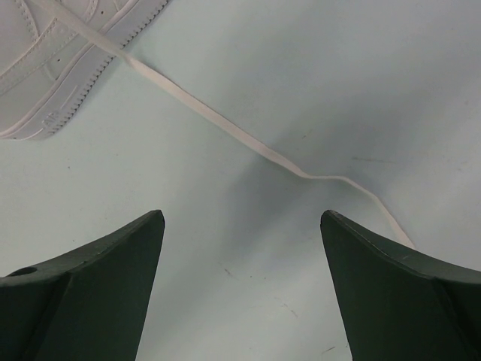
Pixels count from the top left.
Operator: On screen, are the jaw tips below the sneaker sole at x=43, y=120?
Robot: yes
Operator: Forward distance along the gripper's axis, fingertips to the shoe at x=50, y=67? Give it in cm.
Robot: 9.8 cm
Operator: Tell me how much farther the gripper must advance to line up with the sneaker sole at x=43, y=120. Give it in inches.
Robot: 3.9 in
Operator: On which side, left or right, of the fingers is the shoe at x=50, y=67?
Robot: left
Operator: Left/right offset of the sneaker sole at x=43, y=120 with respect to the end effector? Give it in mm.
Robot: left: 154 mm
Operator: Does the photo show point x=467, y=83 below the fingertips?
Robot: no
